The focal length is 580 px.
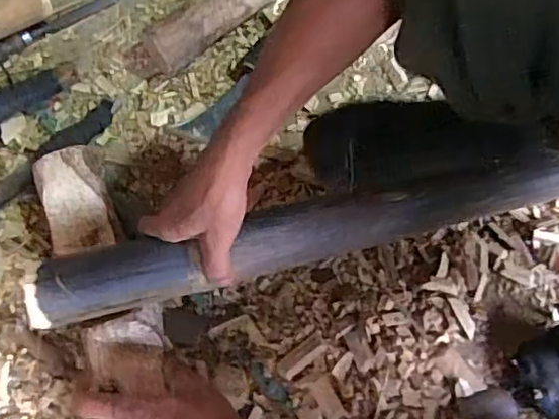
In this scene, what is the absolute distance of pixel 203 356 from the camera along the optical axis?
614 millimetres

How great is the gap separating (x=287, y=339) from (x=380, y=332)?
9.9 cm

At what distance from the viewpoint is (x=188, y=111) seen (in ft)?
2.355

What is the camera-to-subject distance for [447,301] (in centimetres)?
67.3

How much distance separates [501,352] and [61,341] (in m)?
0.463

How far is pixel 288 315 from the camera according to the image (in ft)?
2.137

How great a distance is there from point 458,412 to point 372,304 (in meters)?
0.131

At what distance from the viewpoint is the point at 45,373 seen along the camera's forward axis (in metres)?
0.587

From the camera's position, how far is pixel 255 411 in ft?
2.004

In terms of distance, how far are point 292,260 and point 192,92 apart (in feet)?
0.928

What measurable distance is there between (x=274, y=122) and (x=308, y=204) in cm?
15.6

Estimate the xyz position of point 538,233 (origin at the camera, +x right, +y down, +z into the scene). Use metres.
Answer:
(0.288, 0.024, 0.708)

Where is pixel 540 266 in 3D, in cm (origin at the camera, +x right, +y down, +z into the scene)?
(28.6, 5.9, 70.2)

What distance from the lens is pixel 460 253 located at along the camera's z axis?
693 millimetres

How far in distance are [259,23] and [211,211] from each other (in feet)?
1.222

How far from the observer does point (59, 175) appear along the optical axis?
0.605 m

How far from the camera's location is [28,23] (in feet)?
2.267

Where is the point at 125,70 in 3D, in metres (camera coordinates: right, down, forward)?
(-0.203, -0.184, 0.734)
